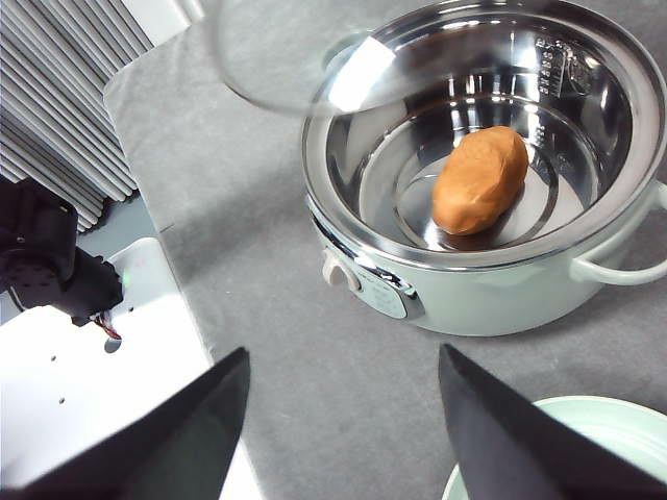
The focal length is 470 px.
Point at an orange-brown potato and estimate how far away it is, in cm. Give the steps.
Pixel: (483, 176)
Opposite edges: (451, 233), (509, 128)
Size in the image = √((509 − 451)² + (233 − 128)²) = 120 px
Physical size ≈ 8.9 cm
Distance = focal length × physical size ÷ size in the image = 470 × 8.9 ÷ 120 = 34.9 cm
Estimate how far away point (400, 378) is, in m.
0.38
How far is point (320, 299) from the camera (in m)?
0.44
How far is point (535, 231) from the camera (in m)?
0.37
